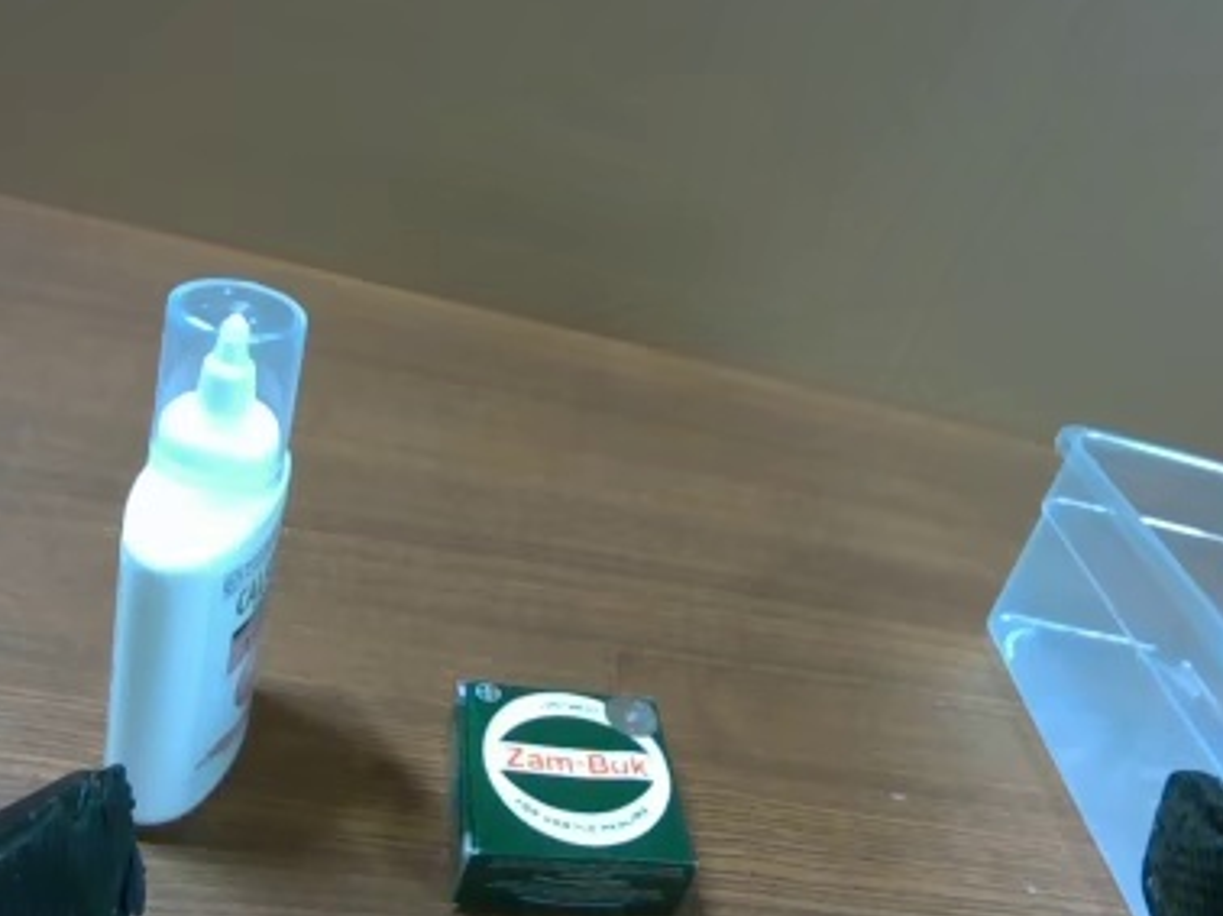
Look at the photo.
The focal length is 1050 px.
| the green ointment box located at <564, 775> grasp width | 6.2 cm |
